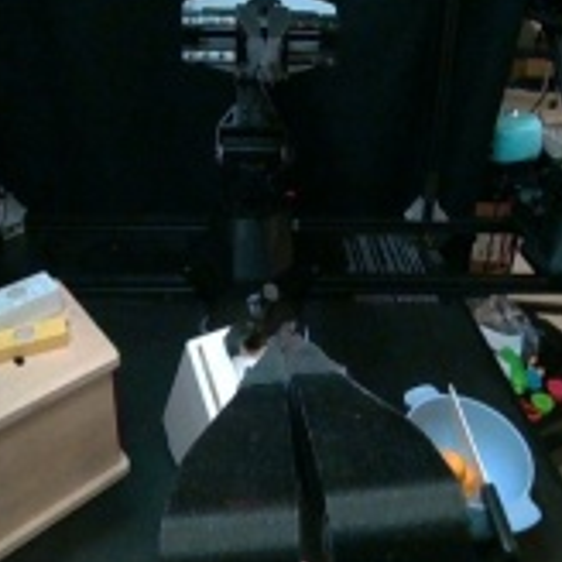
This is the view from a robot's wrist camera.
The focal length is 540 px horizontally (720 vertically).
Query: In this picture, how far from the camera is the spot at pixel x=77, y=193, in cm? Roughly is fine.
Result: 90 cm
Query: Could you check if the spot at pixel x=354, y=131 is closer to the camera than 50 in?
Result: Yep
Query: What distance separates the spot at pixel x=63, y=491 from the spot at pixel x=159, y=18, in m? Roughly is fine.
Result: 0.55 m
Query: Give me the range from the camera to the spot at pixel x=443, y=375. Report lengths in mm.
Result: 622 mm
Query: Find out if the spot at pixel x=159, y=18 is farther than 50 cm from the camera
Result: Yep
